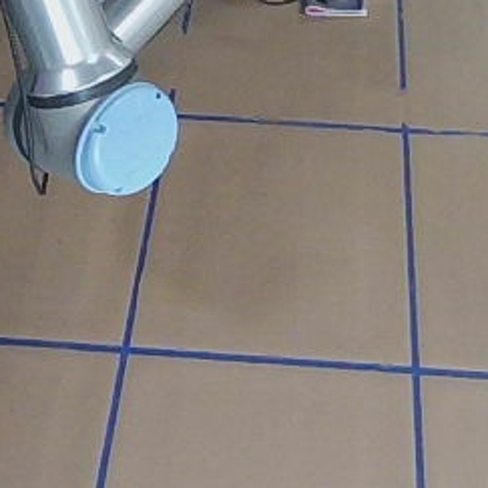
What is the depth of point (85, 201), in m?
1.157
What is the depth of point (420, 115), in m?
1.254
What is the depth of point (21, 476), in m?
0.930
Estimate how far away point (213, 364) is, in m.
1.008
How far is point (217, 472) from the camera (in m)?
0.932
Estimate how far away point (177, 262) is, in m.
1.099
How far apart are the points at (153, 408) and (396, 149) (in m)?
0.551
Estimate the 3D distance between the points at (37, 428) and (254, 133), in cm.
54.6
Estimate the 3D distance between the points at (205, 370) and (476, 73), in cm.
69.5
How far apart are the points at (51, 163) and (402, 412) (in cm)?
56.0
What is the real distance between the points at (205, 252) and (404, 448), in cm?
38.7
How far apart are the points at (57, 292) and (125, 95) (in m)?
0.472
